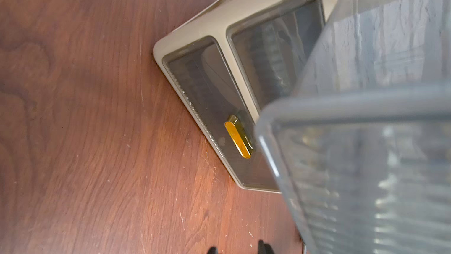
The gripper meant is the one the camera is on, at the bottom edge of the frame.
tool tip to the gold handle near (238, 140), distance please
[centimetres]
12.0 centimetres

